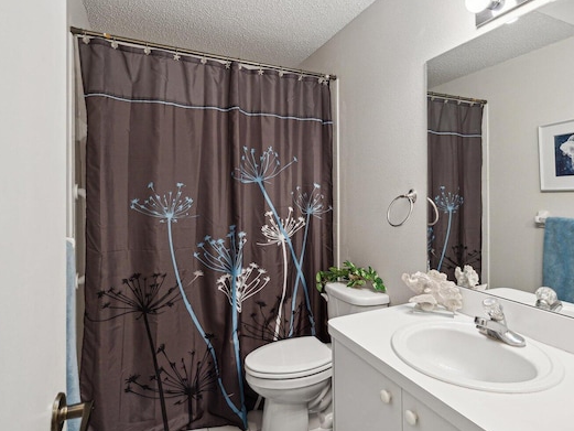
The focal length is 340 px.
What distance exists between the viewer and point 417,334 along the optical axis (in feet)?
3.88

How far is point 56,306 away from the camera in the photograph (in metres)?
0.61

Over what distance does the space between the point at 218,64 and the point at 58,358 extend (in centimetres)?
173

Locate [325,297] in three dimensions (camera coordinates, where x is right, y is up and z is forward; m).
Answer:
(0.25, -0.50, 2.10)

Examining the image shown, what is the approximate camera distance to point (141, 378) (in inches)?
72.0

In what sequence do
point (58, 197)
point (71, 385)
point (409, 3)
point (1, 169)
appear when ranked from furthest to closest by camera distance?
point (409, 3), point (71, 385), point (58, 197), point (1, 169)

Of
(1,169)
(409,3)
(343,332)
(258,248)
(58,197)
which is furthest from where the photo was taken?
(258,248)

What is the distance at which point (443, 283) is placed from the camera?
1375 millimetres

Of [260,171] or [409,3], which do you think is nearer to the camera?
[409,3]

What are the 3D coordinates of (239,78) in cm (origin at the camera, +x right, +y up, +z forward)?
(-27, 79, 196)

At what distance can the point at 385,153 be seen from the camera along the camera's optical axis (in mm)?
1756

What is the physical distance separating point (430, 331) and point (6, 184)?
4.10ft

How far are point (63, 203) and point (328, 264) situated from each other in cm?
173

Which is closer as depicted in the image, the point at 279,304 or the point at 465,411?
the point at 465,411

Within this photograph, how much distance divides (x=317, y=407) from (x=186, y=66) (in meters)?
2.01

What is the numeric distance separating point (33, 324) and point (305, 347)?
153 centimetres

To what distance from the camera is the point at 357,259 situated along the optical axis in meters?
2.04

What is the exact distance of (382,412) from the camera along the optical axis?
1015 mm

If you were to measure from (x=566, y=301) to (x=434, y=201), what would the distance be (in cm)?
62

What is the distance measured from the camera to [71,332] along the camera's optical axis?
1.12 meters

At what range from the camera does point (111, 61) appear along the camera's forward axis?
5.73ft

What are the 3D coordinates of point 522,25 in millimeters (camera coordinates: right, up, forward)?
(829, 665, 1114)

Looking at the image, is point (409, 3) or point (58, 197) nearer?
point (58, 197)
